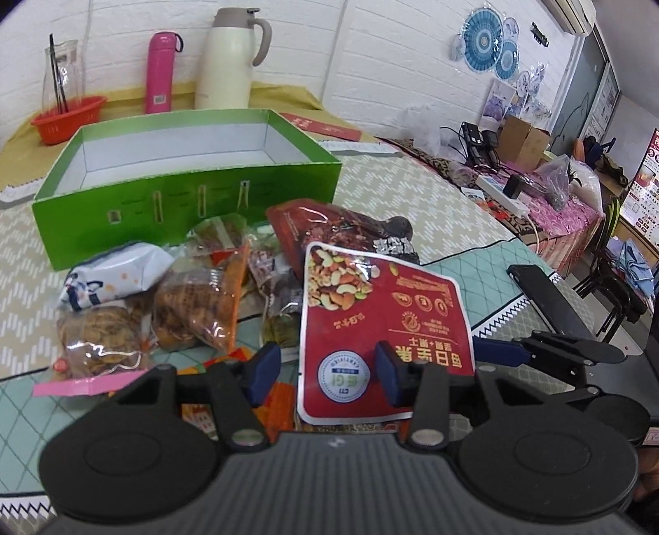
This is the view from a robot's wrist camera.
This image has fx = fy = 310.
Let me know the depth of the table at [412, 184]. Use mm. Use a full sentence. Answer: In camera coordinates, the table at [412, 184] has a depth of 451mm.
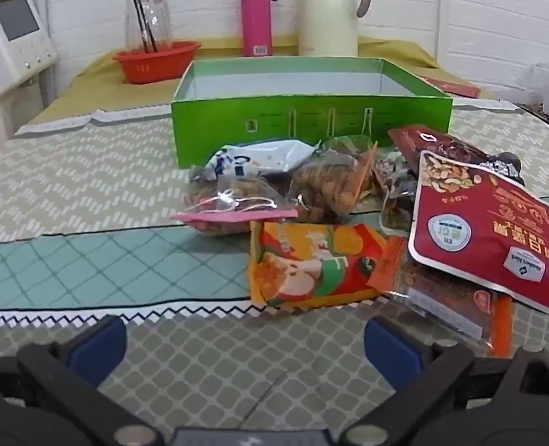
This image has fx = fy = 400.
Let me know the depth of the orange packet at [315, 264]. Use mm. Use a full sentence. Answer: In camera coordinates, the orange packet at [315, 264] has a depth of 217mm.
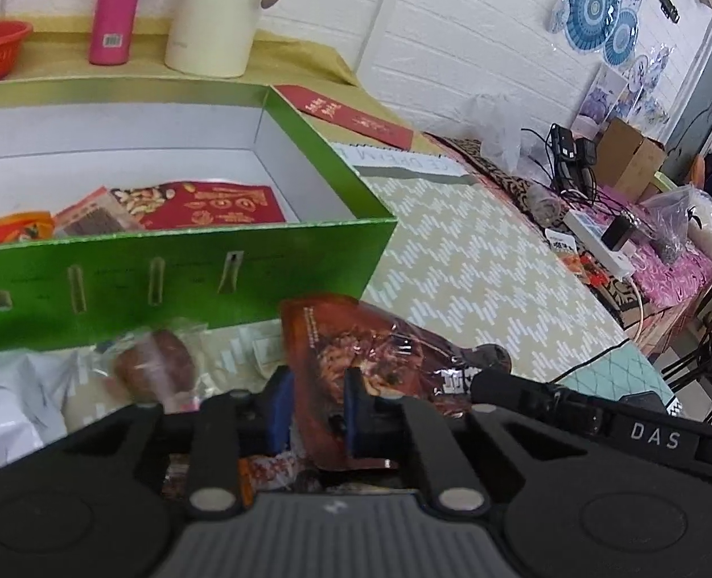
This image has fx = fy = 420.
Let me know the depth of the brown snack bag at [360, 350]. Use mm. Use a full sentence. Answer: In camera coordinates, the brown snack bag at [360, 350] has a depth of 188mm.
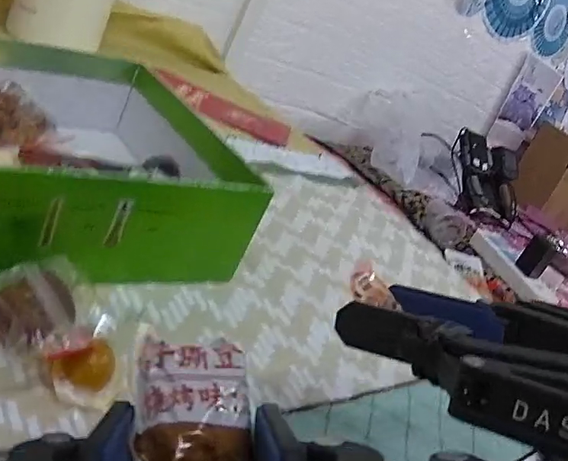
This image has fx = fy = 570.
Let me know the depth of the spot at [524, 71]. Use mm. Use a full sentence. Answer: In camera coordinates, the spot at [524, 71] has a depth of 1392mm.
